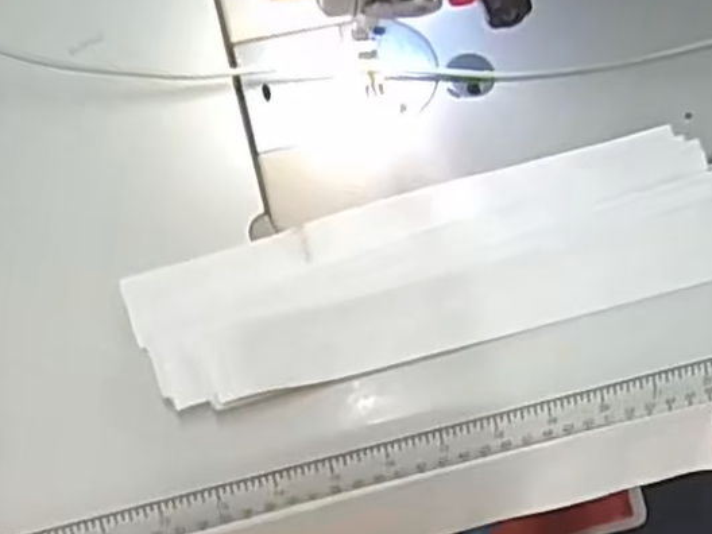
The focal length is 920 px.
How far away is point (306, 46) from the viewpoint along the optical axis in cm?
47.8

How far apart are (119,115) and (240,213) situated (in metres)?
0.079

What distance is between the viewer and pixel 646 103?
0.465m

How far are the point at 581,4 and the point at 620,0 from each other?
22 millimetres

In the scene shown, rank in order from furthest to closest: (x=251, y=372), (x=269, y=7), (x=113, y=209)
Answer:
1. (x=269, y=7)
2. (x=113, y=209)
3. (x=251, y=372)

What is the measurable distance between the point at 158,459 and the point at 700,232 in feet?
0.872

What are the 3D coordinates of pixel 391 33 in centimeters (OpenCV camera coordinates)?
(1.8, -11.8, 48.0)

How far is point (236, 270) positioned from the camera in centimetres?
42.7

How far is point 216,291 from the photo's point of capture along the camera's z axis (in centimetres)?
42.0

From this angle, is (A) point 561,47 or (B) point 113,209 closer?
(B) point 113,209

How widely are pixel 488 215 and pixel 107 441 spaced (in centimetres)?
19.9

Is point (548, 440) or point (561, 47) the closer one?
point (548, 440)

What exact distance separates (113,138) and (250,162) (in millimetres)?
66

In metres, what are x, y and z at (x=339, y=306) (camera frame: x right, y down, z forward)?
(-0.008, 0.018, 0.418)

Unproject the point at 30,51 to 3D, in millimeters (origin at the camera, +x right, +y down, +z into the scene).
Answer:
(-159, -104, 469)

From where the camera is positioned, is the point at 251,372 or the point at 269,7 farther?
the point at 269,7

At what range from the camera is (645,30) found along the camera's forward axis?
517 mm

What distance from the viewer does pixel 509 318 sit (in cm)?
41.8

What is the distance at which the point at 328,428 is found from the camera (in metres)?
0.409

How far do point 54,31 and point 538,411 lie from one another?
307 mm

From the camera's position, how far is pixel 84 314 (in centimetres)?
42.3

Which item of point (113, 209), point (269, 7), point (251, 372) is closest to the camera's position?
point (251, 372)

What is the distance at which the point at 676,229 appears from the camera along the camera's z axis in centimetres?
42.3
